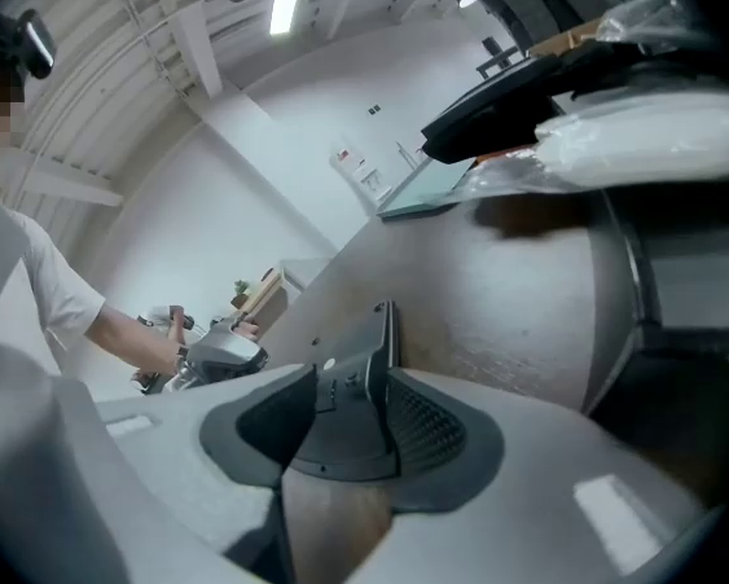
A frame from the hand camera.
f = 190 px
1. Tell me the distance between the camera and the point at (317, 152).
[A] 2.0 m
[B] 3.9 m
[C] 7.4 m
[A]
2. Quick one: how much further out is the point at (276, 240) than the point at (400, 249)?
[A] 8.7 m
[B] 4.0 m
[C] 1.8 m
[C]
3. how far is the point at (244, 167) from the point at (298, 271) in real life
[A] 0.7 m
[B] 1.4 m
[B]
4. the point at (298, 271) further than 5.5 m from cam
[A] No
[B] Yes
[A]
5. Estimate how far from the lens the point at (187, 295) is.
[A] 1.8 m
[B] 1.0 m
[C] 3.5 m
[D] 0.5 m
[A]
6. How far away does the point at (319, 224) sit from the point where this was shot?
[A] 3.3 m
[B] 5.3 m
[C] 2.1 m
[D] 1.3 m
[C]
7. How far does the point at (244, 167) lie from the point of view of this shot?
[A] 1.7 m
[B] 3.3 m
[A]
